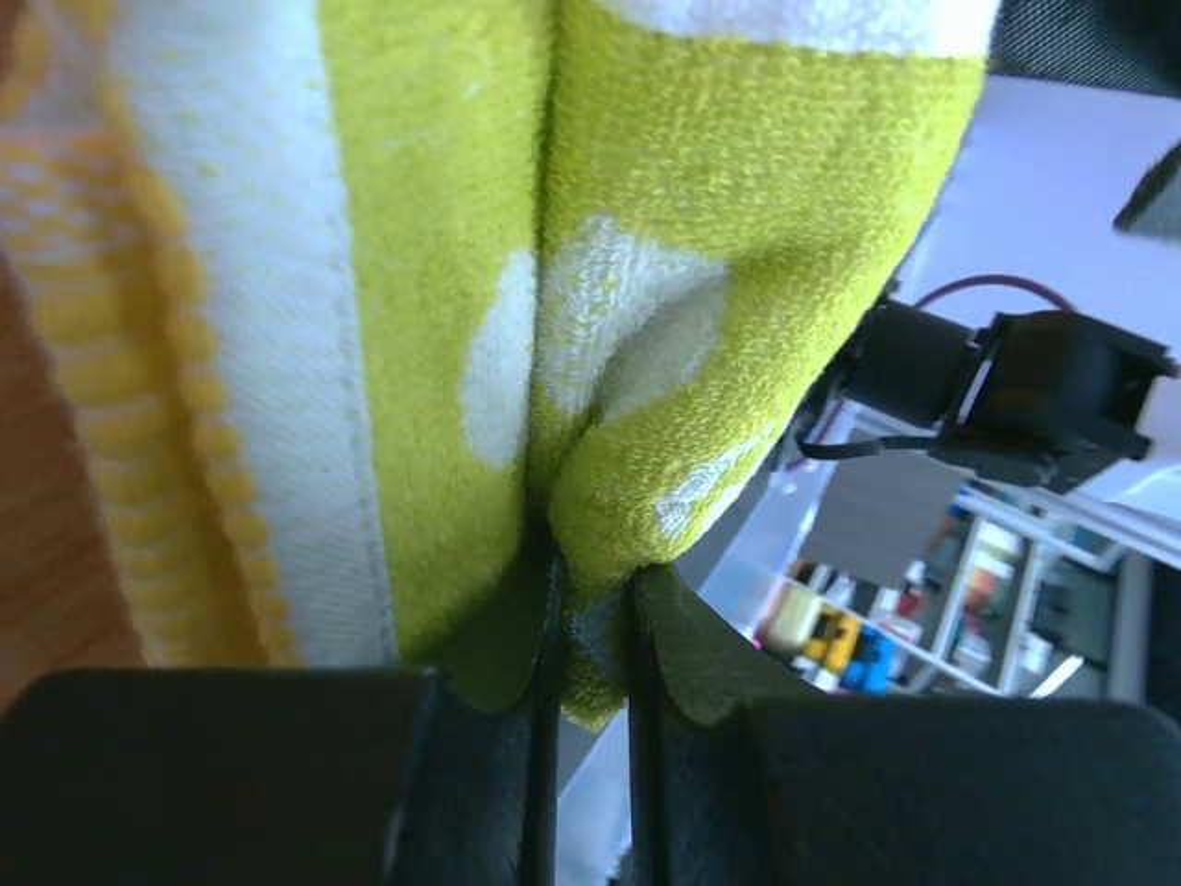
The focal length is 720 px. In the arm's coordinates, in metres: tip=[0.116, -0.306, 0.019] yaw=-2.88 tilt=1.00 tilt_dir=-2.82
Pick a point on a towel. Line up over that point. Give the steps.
Towel: pixel (403, 285)
Spot straight below the gripper: (597, 547)
Offset right in the image ≈ -0.034 m
Offset up in the image ≈ 0.083 m
Image right, in the arm's axes = (cos(yaw), sin(yaw)) = (cos(-2.88), sin(-2.88)) = (-0.966, -0.259)
Image up, in the arm's axes = (-sin(yaw), cos(yaw)) = (0.259, -0.966)
Move = offset right * image right + offset up * image up = -0.034 * (-0.966, -0.259) + 0.083 * (0.259, -0.966) = (0.054, -0.071) m
Target = tip + move = (0.116, -0.306) + (0.054, -0.071) = (0.170, -0.377) m
Distance to move = sqrt(0.054^2 + (-0.071)^2) = 0.089 m
Already lined up (within 0.02 m)? 0.089 >= 0.02, so no
